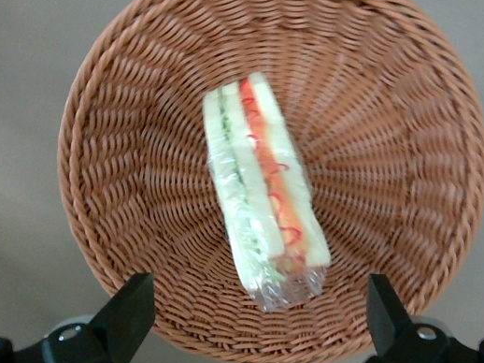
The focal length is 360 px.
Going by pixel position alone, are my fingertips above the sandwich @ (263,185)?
No.

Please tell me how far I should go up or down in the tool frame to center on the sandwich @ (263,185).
Move the gripper 0.03 metres up.

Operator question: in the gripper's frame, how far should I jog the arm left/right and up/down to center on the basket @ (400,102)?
The gripper should go 0.10 metres right and 0.08 metres up.

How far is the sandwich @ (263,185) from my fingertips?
The gap is 0.07 metres.

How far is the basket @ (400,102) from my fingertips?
The gap is 0.18 metres.

